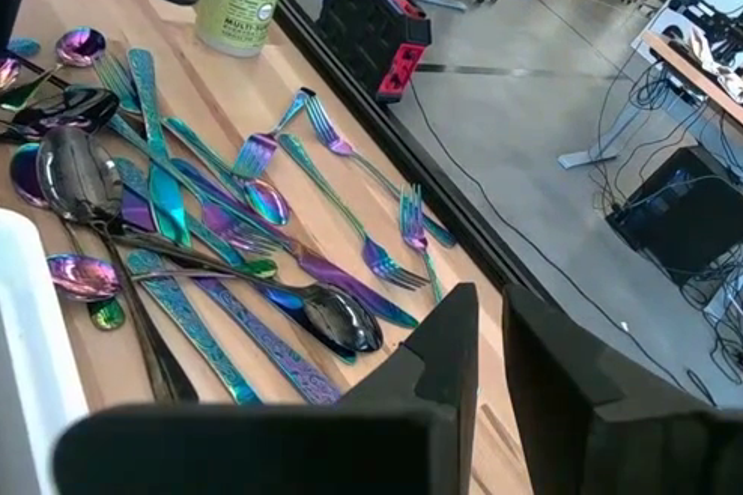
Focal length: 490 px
Operator: Would the centre of the photo get closer to the dark handle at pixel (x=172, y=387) if the dark handle were nudged slightly leftward?
Robot: no
Operator: If an object at the centre and the dark handle were listed from right to left, would the dark handle be listed before or after the centre object?
Robot: after
